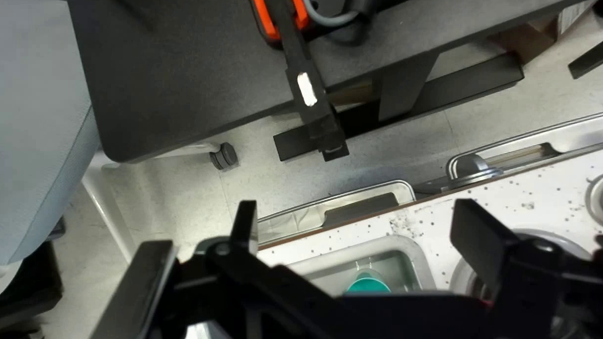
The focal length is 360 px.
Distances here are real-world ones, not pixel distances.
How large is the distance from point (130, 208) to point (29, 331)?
0.535 meters

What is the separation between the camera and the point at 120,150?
0.889 feet

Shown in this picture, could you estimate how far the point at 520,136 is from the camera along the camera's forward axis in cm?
46.0

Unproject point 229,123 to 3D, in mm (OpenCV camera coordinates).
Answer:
(-51, -32, 255)

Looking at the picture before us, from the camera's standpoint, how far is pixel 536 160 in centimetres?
42.2

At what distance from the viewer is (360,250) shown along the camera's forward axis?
0.354m

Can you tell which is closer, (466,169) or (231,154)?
(466,169)

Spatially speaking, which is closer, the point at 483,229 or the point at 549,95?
the point at 483,229

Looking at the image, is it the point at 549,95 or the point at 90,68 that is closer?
the point at 90,68

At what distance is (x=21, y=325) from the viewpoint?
3.686 ft

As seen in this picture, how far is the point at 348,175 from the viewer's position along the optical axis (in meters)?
0.924

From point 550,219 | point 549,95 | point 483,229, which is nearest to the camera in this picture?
point 483,229

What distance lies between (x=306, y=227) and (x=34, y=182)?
463mm

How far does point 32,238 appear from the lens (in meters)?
0.610

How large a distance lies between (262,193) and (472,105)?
0.565 meters

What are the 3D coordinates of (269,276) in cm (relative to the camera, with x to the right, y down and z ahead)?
(-0.8, 2.8, 9.4)

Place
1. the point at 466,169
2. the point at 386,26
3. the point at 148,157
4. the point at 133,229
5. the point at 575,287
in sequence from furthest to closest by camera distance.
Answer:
the point at 133,229, the point at 466,169, the point at 148,157, the point at 386,26, the point at 575,287

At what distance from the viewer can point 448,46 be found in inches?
9.08

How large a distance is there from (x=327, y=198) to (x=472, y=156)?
19.1 cm

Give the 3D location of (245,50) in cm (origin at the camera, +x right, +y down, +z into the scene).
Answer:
(-3.9, -8.3, 25.2)

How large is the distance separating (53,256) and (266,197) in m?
0.726

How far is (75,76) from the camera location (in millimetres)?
587

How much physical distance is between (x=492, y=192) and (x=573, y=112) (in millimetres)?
684
